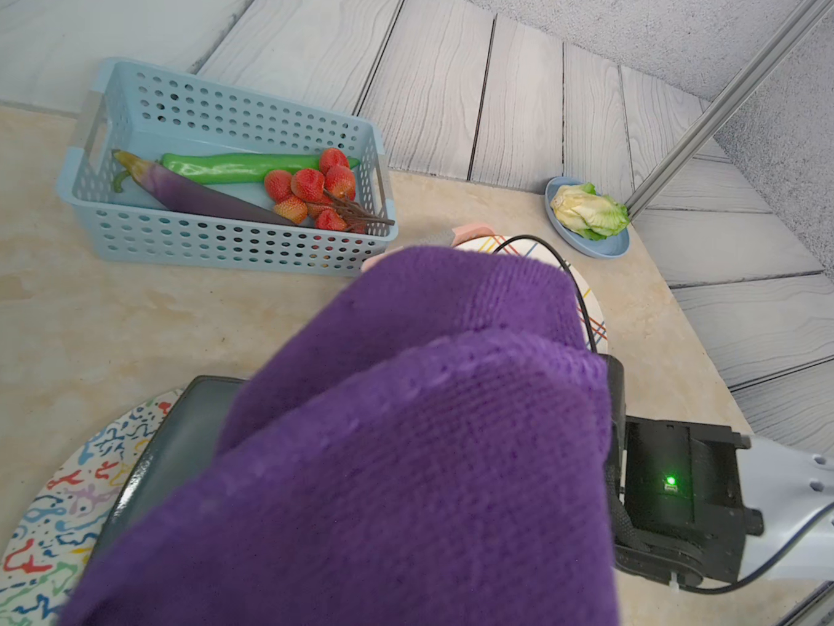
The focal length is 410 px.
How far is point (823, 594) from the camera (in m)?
0.556
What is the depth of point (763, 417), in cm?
75.0
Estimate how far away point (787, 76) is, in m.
0.725
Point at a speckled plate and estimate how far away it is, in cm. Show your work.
Location: (46, 554)
Endpoints: (42, 487), (105, 522)
Span in pixels = sqrt((105 - 42)^2 + (522 - 487)^2) = 72 px
Real span ≈ 4.9 cm
Distance = focal length * real span / span in pixels = 410 * 4.9 / 72 = 27.9 cm
